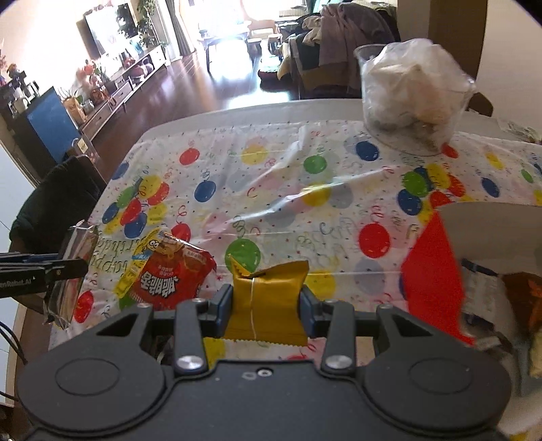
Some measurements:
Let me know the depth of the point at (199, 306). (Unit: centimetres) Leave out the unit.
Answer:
9.5
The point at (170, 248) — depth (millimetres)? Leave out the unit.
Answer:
295
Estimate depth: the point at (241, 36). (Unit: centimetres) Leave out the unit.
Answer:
259.3
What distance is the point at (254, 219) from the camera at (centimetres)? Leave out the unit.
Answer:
34.8
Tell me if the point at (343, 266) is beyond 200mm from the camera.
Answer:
yes
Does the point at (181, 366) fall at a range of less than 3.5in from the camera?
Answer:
yes
